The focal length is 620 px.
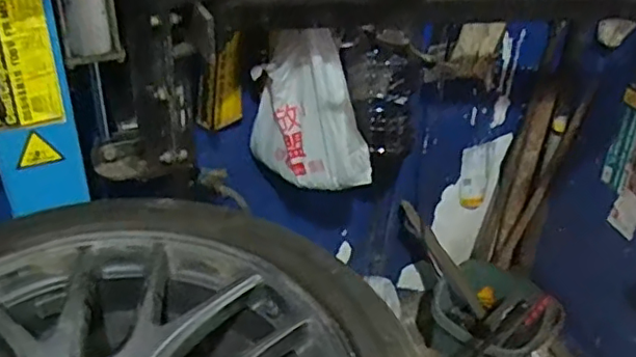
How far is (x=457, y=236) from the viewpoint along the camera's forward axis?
1.748 m

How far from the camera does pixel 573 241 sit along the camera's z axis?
1.631 metres

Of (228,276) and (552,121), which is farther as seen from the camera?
(552,121)

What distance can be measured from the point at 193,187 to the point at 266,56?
0.293 metres

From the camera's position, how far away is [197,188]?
1221mm

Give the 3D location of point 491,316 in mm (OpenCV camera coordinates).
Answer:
(437, 348, 1572)

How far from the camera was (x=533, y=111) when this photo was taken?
5.273 ft

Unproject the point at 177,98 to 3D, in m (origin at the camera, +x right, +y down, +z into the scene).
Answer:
(-0.223, -0.127, 0.984)

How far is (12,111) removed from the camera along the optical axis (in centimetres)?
87.8

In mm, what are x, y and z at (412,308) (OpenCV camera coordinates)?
(285, 395, 1882)

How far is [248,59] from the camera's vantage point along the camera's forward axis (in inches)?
47.22

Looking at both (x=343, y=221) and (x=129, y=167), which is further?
(x=343, y=221)

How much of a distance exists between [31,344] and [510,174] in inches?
53.79

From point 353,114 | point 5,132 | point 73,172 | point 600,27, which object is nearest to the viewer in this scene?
point 5,132

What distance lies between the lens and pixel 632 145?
1418 millimetres

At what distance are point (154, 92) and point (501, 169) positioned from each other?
3.493 feet

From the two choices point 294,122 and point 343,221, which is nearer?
point 294,122

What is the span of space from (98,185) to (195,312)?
0.464 meters

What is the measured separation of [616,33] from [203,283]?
1.126 metres

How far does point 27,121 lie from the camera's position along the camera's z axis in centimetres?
89.8

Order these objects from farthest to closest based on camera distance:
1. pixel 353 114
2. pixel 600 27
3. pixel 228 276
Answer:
pixel 600 27
pixel 353 114
pixel 228 276

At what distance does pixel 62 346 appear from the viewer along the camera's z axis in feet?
2.114

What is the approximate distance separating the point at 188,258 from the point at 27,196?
15.36 inches
